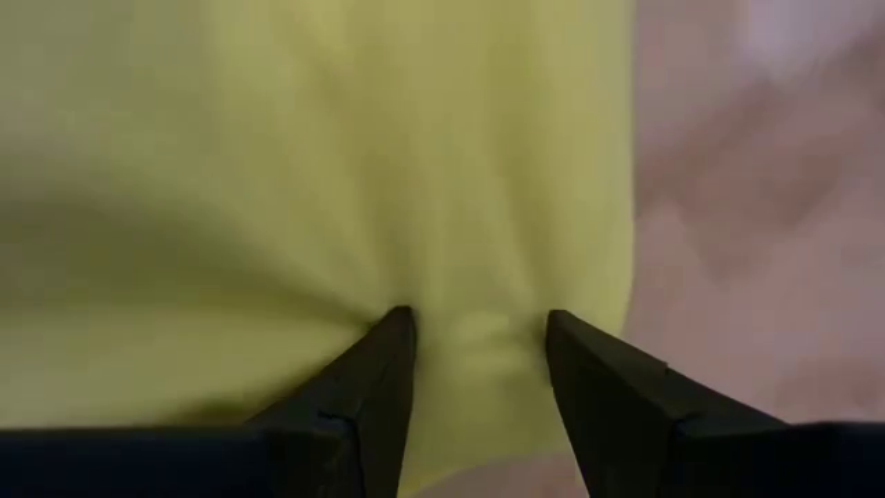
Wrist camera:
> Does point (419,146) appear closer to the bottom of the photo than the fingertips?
No.
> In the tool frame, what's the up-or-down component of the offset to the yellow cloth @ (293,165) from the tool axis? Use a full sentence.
The gripper-frame vertical offset from the gripper line to the yellow cloth comes out to 3.9 centimetres up.
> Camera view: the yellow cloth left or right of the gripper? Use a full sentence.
Relative to the end effector, the yellow cloth falls on the left.
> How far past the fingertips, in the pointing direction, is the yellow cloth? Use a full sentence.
The fingertips would draw level with the yellow cloth after a forward move of 1.1 centimetres.
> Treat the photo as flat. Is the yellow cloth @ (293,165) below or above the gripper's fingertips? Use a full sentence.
In the photo, the yellow cloth @ (293,165) is above the gripper's fingertips.
